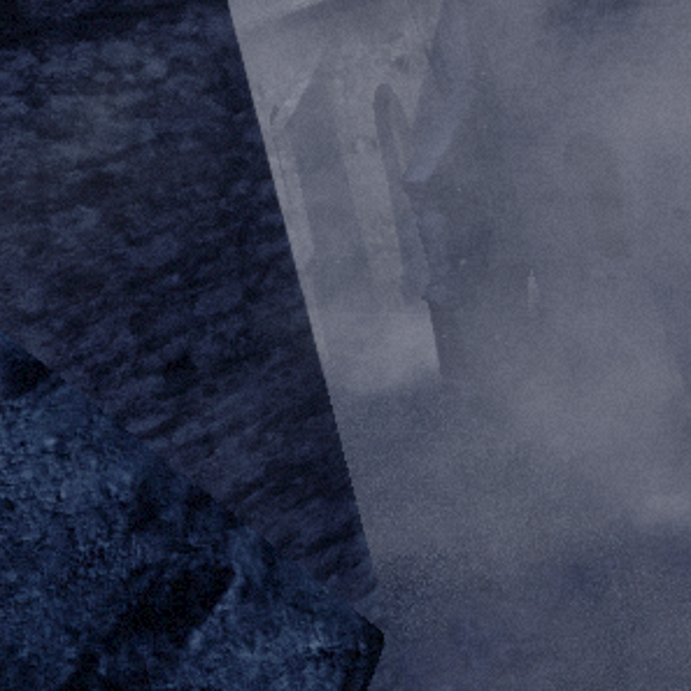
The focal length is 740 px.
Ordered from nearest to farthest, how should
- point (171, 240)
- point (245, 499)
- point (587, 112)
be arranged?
1. point (171, 240)
2. point (245, 499)
3. point (587, 112)

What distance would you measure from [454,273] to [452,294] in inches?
12.7

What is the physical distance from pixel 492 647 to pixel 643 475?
3225 millimetres

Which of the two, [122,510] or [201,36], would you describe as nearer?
[122,510]

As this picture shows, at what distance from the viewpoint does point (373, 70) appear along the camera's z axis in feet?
41.9

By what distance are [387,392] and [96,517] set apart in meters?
12.1

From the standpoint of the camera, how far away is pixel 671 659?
702cm

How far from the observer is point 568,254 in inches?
444

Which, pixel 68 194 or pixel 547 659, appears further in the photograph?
pixel 547 659

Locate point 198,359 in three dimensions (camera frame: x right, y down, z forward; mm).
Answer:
(-966, 44, 5111)

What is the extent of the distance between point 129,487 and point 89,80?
345 cm

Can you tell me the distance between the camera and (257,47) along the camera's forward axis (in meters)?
15.9

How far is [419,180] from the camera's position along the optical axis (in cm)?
1091

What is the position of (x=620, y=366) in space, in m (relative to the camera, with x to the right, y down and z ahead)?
(4.17, 0.23, 11.42)

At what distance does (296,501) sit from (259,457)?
1.60 ft

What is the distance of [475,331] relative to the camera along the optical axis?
465 inches

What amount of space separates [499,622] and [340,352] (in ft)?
26.0

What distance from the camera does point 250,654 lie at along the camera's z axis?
1.53 m

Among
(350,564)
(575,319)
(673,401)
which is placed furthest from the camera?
(575,319)

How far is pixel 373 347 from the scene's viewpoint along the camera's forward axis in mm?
16088

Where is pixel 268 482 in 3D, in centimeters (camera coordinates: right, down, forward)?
(-53, 90, 561)

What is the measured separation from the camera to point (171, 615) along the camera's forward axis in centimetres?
151

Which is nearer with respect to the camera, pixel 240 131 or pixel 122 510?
pixel 122 510
